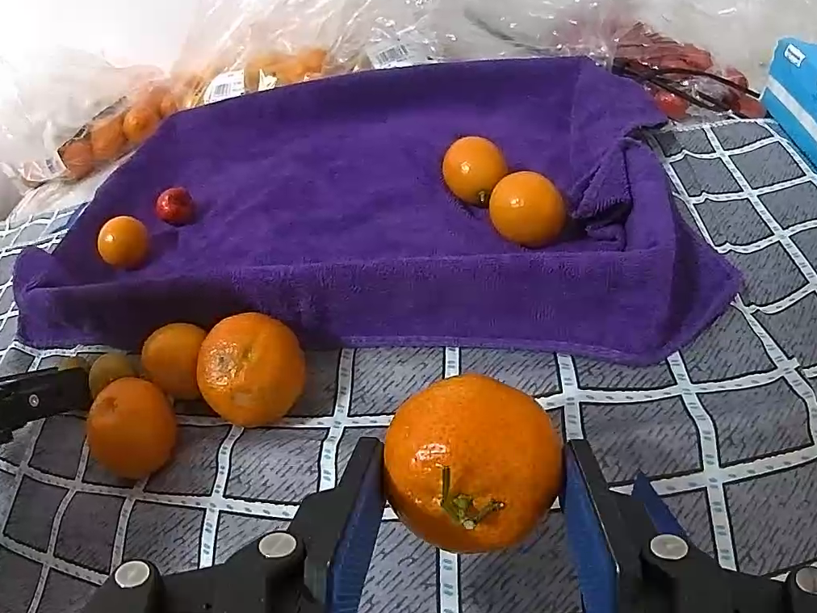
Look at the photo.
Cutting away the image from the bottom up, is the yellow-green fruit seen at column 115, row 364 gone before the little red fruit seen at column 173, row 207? yes
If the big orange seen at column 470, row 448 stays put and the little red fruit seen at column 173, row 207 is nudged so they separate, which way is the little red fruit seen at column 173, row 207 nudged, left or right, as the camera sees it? left
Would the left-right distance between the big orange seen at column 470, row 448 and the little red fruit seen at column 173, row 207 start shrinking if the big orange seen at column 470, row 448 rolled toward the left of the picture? yes
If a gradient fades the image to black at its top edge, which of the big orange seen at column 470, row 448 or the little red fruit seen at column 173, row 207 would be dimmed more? the little red fruit
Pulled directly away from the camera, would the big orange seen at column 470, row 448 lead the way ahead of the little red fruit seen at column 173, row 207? no
